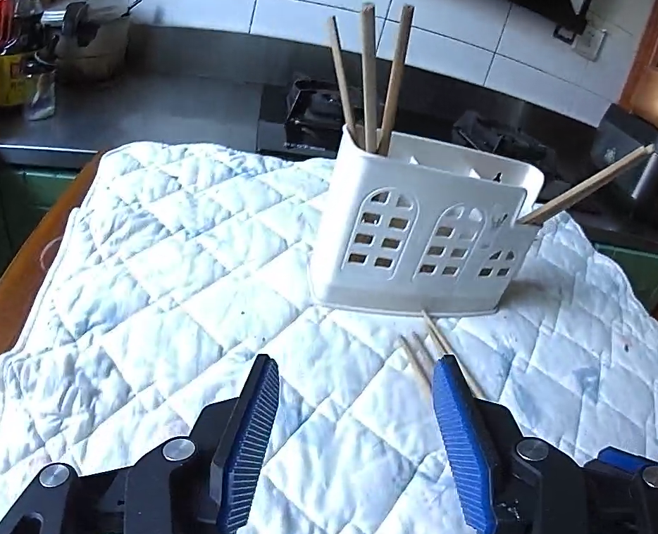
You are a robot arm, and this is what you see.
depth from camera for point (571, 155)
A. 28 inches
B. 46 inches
B
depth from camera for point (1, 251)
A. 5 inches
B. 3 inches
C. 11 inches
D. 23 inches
D
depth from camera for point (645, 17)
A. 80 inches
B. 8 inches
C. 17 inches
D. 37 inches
D
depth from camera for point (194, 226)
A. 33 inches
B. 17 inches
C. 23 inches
B
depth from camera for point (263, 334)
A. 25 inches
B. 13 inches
B
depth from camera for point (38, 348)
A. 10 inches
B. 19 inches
A
